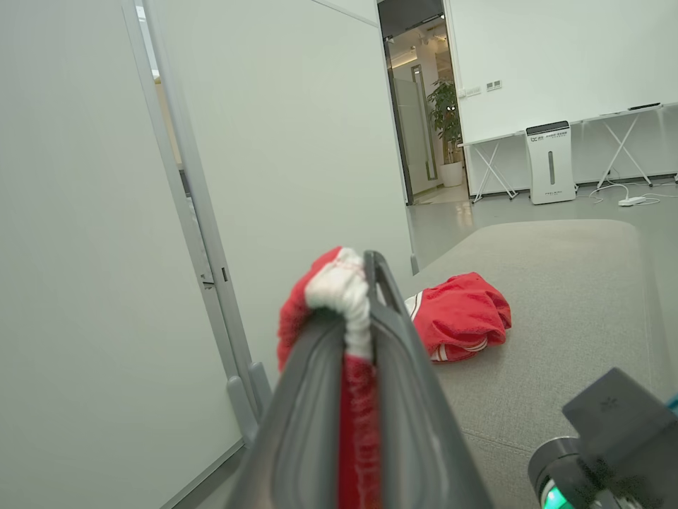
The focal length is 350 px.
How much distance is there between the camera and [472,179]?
376.7 cm

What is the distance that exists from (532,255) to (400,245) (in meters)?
0.686

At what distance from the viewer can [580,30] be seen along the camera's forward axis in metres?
2.691

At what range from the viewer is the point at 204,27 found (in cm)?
77.5

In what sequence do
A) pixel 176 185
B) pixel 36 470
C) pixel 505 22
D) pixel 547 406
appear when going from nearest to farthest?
pixel 547 406
pixel 36 470
pixel 176 185
pixel 505 22

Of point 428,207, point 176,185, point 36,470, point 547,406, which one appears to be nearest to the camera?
point 547,406

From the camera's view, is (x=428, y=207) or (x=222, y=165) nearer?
(x=222, y=165)

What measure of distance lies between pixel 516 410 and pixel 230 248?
67.2 cm

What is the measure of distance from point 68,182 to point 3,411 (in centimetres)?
37.7

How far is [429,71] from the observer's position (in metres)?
4.211

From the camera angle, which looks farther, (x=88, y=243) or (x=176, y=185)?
(x=176, y=185)

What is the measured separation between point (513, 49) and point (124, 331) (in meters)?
3.728

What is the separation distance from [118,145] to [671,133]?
3804 mm

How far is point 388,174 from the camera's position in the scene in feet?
4.594

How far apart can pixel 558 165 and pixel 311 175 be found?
9.132 feet

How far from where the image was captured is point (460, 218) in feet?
10.639

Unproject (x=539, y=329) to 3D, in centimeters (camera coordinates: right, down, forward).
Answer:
(31.3, 11.8, 53.0)

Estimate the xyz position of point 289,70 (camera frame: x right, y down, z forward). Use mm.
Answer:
(-141, -532, 983)

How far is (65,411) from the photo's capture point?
0.586 m

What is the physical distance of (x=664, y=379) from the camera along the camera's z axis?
42.8cm

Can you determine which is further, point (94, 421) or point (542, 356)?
point (94, 421)

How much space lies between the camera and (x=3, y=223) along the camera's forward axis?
523mm

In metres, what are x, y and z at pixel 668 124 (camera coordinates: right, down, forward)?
(2.696, -1.065, 2.617)
